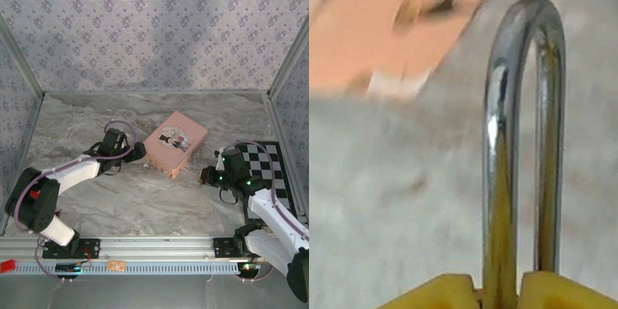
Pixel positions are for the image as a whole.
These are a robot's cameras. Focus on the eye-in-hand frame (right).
estimated depth of the spot at pixel 439,10: 200 mm
the spot at pixel 531,304–the spot at pixel 410,146 distance: 153 mm
distant one of the spot at pixel 569,65, the spot at pixel 412,230: the spot at pixel 412,230
the spot at pixel 526,306 vs the spot at pixel 410,146 farther: the spot at pixel 410,146
the spot at pixel 382,154 → the spot at pixel 569,65 length: 83 mm
